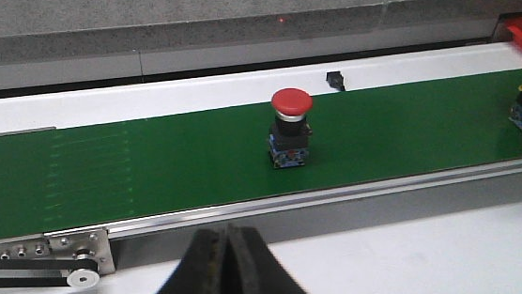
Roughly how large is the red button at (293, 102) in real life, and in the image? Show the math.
Real span: about 3.6 cm
Endpoints: (272, 102), (312, 102)
Apparent span = 312 - 272 = 40 px
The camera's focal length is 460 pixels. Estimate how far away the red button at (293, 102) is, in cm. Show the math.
Depth = focal length * real span / apparent span = 460 * 3.6 / 40 = 41.4 cm
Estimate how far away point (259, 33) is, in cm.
67.9
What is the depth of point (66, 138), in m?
0.502
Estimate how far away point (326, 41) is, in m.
0.718
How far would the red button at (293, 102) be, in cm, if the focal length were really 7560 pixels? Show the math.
Depth = focal length * real span / apparent span = 7560 * 3.6 / 40 = 680.4 cm
